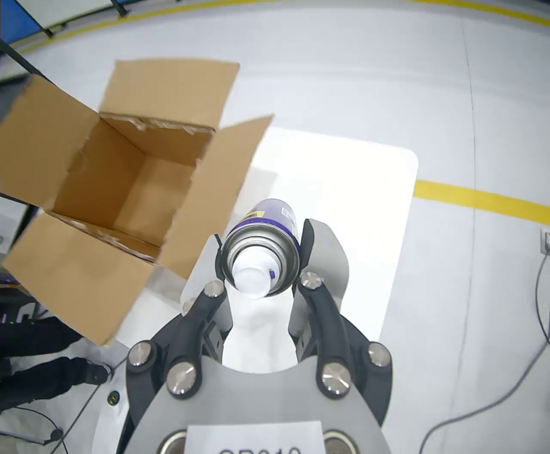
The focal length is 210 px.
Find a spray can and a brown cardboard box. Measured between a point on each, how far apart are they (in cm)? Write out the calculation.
Spray can: at (260, 251), depth ≈ 9.8 cm
Brown cardboard box: at (132, 185), depth ≈ 55.0 cm
Offset across the image ≈ 37.5 cm
Depth offset = 55.0 - 9.8 = 45.2 cm
Distance = √(offset across the image² + depth offset²) = √(37.5² + 45.2²) = 58.7 cm
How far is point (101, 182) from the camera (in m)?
0.476
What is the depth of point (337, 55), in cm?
141.2
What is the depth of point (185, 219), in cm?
30.3
